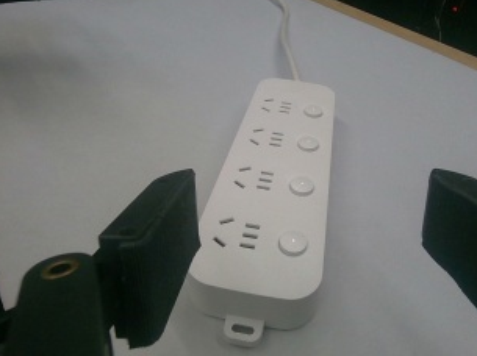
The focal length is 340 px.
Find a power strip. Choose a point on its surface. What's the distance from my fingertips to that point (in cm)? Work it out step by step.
Where the fingertips would meet: pixel (299, 194), depth ~ 11.2 cm
Power strip: pixel (258, 263), depth ~ 16.3 cm
Ahead = object depth - fingertip depth = 16.3 - 11.2 = 5.1 cm
Right of the fingertips ~ -1.6 cm
Down from the fingertips ~ 3.7 cm
Straight-line distance = sqrt(ahead**2 + right**2 + down**2) = sqrt(5.1**2 + (-1.6)**2 + 3.7**2) = 6.5 cm
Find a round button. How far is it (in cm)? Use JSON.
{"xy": [293, 242], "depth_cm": 17.1}
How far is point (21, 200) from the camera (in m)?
0.216
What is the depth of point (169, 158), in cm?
25.8
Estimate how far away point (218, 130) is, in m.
0.289
